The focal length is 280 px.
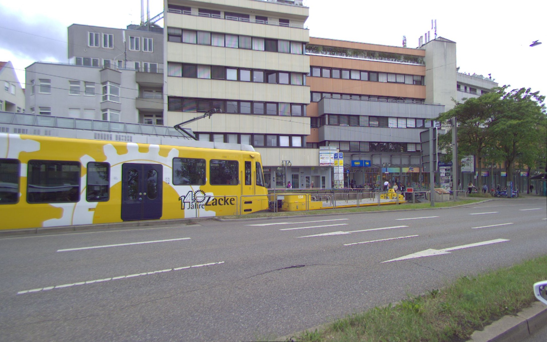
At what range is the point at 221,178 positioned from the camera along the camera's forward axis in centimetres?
1569

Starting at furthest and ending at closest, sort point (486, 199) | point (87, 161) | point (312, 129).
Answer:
point (312, 129), point (486, 199), point (87, 161)

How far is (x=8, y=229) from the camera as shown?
346 inches

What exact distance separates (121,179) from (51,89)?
27.0 meters

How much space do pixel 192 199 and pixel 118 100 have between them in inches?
979

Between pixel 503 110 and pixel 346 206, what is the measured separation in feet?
85.6

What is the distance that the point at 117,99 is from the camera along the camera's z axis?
3127 cm

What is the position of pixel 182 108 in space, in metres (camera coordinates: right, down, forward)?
(-10.67, -7.15, 32.25)

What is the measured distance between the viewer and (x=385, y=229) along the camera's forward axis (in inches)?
351

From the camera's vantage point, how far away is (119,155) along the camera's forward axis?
11178 millimetres

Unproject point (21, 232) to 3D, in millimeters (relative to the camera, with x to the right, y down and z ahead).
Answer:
(-7972, 1785, 8790)

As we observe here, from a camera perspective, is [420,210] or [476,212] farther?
[420,210]

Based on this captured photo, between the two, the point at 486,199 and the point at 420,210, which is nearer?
the point at 420,210

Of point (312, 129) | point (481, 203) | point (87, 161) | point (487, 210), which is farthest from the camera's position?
point (312, 129)

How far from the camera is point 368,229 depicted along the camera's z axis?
8.84m

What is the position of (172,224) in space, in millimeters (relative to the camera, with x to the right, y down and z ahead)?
(-3902, 1854, 10591)

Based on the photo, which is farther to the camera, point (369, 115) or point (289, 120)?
point (369, 115)

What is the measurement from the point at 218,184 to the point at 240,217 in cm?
216

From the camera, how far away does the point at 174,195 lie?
12214mm

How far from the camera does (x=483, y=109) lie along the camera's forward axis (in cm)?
3239

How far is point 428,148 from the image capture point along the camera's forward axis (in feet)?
65.7

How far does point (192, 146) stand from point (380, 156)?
36359mm

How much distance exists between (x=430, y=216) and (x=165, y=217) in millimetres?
11621
